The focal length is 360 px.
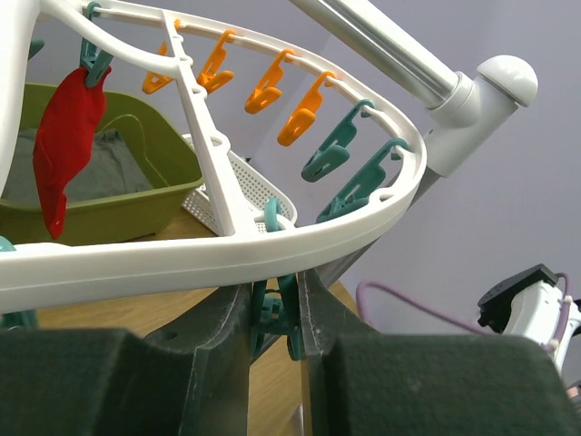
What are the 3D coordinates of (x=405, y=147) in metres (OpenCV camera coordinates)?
(0.062, -0.041, 0.196)

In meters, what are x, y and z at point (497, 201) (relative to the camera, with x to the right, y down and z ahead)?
(0.462, -0.048, 0.794)

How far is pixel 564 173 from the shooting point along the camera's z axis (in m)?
0.725

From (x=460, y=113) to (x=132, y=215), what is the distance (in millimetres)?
548

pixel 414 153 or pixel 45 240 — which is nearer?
pixel 414 153

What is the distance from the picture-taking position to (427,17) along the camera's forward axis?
2.788ft

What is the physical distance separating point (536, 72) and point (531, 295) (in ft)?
1.782

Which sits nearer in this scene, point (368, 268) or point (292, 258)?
point (292, 258)

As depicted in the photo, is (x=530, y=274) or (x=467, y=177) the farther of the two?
(x=467, y=177)

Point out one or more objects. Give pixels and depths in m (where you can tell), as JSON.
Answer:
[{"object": "hanger", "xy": [227, 250]}, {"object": "red sock", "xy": [63, 136]}, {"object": "teal peg", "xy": [277, 322], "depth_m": 0.124}]

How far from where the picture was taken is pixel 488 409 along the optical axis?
0.030 m

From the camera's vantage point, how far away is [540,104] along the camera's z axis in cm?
73.5

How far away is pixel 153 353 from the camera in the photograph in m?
0.040

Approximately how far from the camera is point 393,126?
21.1 cm

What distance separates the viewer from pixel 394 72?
0.186m

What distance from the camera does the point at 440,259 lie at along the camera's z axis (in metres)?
0.869

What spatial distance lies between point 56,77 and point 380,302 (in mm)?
891

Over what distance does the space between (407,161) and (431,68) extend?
0.160 ft
